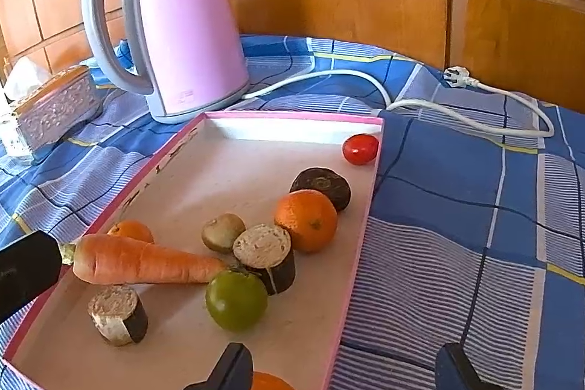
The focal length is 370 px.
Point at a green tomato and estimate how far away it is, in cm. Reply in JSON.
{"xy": [235, 299], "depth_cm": 18.1}
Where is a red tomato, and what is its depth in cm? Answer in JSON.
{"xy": [360, 148], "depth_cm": 29.7}
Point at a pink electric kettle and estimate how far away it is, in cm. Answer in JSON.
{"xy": [176, 28], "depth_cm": 33.2}
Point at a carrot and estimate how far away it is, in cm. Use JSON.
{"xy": [143, 260], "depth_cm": 19.0}
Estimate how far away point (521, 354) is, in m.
0.182
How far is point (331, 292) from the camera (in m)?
0.215
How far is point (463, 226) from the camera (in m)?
0.258
